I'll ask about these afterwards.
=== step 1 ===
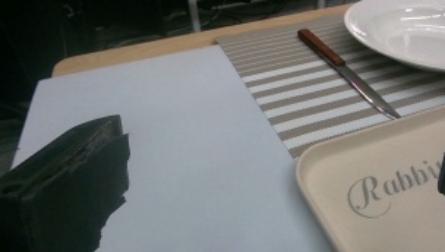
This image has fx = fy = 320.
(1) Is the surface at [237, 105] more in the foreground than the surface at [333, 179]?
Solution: no
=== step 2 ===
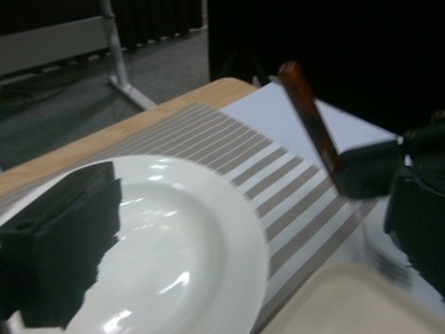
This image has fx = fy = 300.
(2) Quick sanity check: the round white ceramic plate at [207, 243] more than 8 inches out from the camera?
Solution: yes
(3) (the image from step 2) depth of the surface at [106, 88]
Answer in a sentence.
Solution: Its depth is about 69.6 inches.
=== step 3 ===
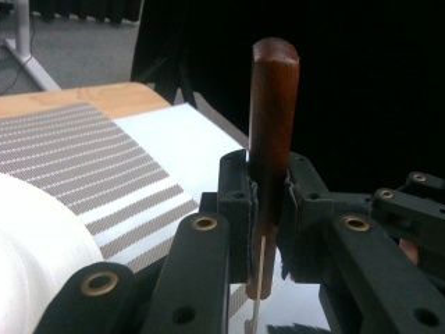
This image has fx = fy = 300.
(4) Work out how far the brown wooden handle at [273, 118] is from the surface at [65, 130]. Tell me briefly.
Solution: roughly 11.2 inches
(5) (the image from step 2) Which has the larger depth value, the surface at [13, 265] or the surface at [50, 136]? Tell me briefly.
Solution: Farther: the surface at [50, 136]
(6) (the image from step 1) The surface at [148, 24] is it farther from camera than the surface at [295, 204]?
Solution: yes
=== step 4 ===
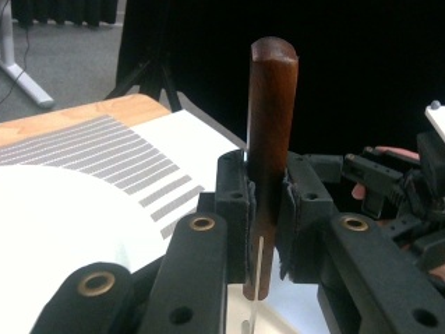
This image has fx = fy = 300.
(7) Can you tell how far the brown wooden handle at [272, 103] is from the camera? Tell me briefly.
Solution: Depth: 3.2 inches.
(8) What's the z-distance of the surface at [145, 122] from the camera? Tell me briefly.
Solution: 19.9 inches, roughly.
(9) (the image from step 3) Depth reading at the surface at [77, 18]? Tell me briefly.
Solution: Looks like 81.4 inches.
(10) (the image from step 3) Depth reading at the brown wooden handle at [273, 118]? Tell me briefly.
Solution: Approximately 3.4 inches.
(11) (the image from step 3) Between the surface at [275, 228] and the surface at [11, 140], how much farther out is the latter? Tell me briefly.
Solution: Close to 7.1 inches.
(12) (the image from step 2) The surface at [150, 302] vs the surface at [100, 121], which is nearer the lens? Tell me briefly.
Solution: the surface at [150, 302]
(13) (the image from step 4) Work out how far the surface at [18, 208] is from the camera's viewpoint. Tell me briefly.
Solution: About 10.5 inches.
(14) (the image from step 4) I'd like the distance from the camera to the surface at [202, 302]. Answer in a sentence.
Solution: That's 2.0 inches.
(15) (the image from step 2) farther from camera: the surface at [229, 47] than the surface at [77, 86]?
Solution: no
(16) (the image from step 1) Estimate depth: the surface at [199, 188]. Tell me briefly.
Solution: Looks like 9.7 inches.
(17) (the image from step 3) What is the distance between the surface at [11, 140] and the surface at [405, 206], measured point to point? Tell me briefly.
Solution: About 12.3 inches apart.
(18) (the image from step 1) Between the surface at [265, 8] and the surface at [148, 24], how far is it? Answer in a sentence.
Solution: It's about 33.0 inches.
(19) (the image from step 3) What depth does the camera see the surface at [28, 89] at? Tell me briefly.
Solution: Approximately 52.6 inches.
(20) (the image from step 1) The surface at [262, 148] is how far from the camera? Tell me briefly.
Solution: 10.6 inches.
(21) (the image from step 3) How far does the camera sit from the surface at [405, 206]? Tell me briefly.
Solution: Around 5.1 inches.
